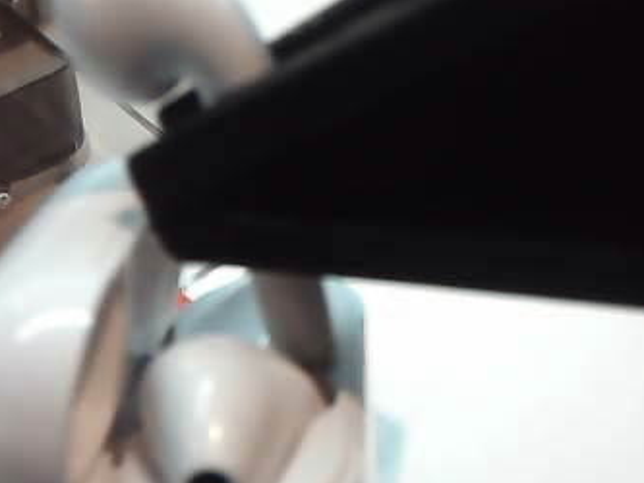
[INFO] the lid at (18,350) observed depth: 2.6 in
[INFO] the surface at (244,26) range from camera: 2.8 in
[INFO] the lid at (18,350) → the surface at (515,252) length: 1.5 in
